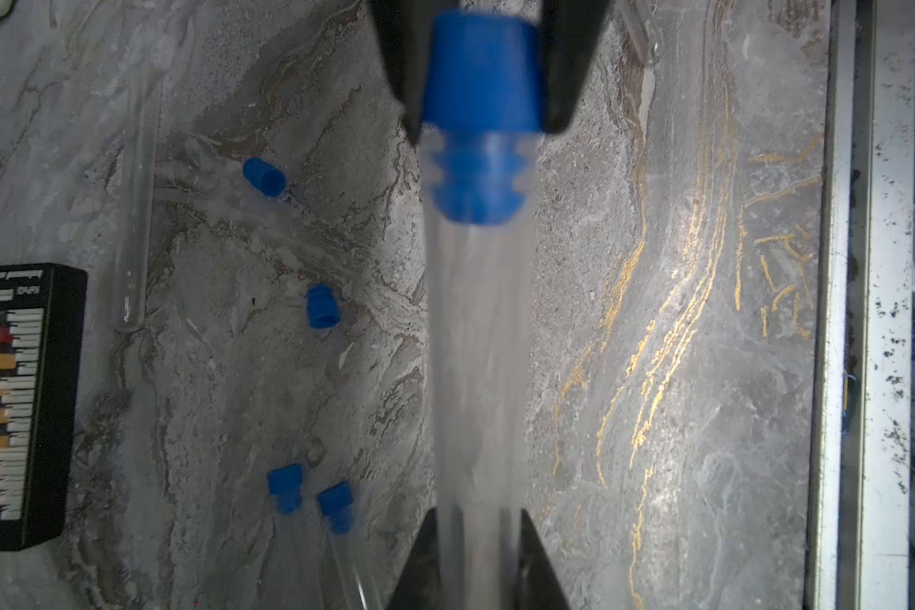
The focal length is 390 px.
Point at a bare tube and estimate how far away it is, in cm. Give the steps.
Pixel: (142, 116)
Opposite edges: (125, 331), (146, 66)
Apparent span = √((146 − 125)² + (331 − 66)²) = 266 px
True span ≈ 15.9 cm
Distance from the camera = focal length × true span / apparent span = 390 × 15.9 / 266 = 23.3 cm
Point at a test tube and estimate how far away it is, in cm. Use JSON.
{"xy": [337, 498], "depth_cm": 19.7}
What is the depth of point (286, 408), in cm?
21.1
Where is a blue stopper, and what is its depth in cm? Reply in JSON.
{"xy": [264, 176], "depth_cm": 21.7}
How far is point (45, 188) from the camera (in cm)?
24.2
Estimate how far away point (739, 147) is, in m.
0.209
